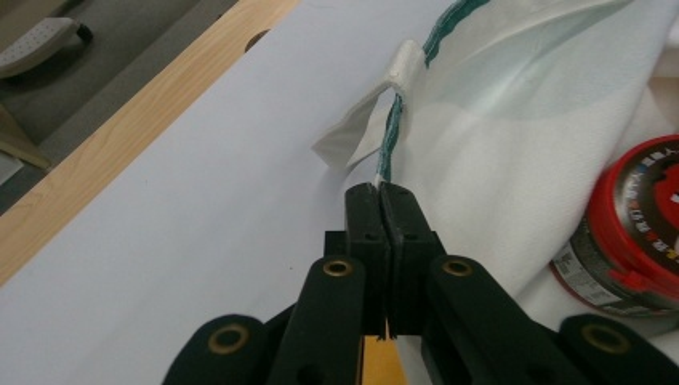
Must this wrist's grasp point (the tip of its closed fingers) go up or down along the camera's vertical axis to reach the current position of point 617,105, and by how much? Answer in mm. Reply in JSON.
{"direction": "up", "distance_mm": 46}

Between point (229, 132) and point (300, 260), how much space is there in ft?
0.422

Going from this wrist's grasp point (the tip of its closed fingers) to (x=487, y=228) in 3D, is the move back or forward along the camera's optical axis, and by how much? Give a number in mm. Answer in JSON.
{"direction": "forward", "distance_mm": 40}

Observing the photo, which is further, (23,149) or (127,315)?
(23,149)

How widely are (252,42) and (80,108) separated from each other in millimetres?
1299

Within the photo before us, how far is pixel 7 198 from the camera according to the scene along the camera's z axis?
113.7cm

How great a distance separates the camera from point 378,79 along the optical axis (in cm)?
27.5

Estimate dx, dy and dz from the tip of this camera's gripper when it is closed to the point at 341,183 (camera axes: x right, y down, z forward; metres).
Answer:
(-0.008, -0.014, 0.131)

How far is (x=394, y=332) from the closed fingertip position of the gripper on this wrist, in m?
0.041

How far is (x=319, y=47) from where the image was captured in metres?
0.305

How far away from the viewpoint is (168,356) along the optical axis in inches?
8.71

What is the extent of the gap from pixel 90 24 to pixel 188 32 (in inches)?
21.03

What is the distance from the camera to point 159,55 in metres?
1.321

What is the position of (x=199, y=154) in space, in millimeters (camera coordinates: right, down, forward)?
(-115, -31, 284)

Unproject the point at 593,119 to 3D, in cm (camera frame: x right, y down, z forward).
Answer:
(11.3, -3.2, 15.3)

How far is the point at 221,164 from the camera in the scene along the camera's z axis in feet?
0.903

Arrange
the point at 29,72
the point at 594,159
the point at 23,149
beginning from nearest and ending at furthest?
the point at 594,159 < the point at 23,149 < the point at 29,72

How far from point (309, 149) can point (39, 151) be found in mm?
1425

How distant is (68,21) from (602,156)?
182.8cm

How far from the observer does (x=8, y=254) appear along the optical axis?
1.013 feet

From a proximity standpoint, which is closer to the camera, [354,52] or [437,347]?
[437,347]

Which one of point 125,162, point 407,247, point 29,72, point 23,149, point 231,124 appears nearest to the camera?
point 407,247

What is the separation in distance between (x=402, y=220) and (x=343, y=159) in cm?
14.3

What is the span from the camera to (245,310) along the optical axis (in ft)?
0.730

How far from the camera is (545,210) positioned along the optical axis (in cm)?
14.8

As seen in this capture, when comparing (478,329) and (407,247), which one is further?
(407,247)

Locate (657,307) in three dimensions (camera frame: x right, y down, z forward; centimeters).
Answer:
(13.1, 4.7, 14.3)
